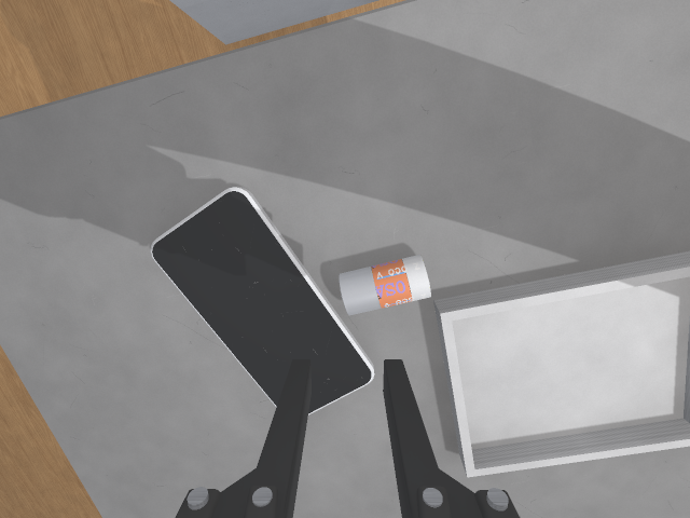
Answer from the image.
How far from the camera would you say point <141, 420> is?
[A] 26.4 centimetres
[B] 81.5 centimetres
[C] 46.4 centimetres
A
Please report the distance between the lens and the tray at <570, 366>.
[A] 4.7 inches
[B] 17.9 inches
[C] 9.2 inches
C
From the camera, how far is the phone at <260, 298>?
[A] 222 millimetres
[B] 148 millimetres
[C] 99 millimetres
A
